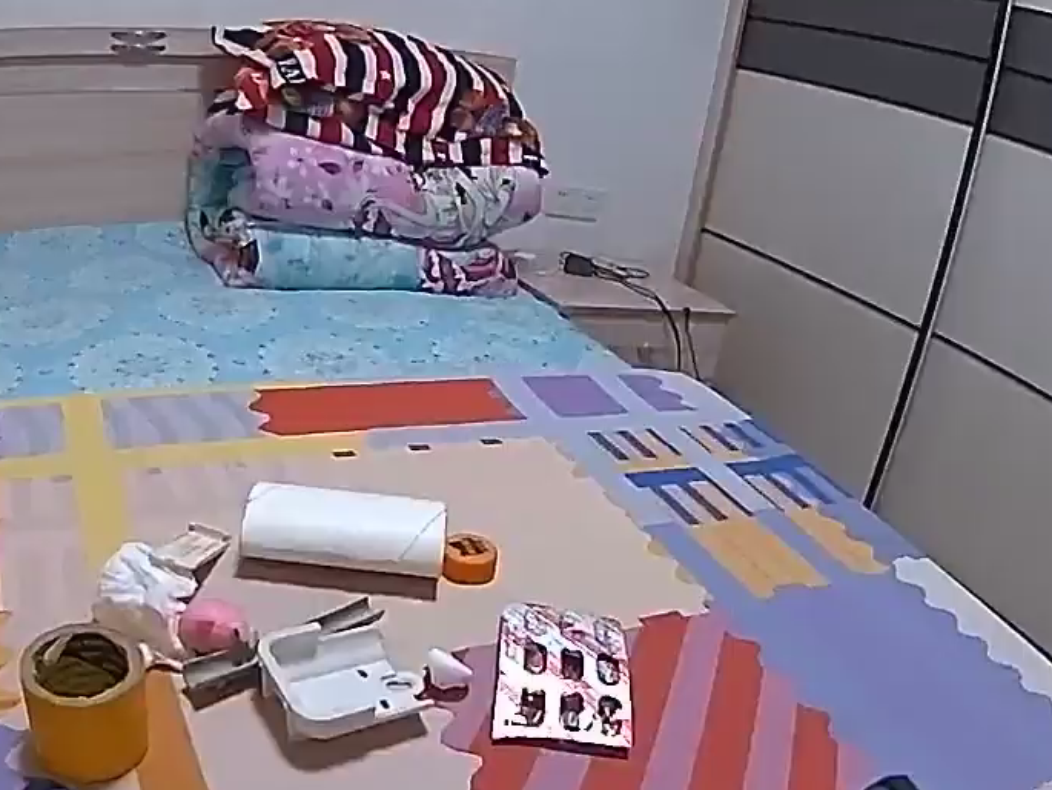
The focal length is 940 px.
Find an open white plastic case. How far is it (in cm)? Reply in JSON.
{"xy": [327, 690], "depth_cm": 39.1}
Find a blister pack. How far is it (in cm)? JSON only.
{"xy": [565, 680], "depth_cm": 41.7}
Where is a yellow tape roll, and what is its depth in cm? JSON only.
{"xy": [88, 703], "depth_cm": 31.1}
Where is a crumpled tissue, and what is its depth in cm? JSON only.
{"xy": [143, 594], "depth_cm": 39.0}
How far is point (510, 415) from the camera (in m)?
0.662
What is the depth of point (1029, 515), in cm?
175.9
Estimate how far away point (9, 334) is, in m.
1.381
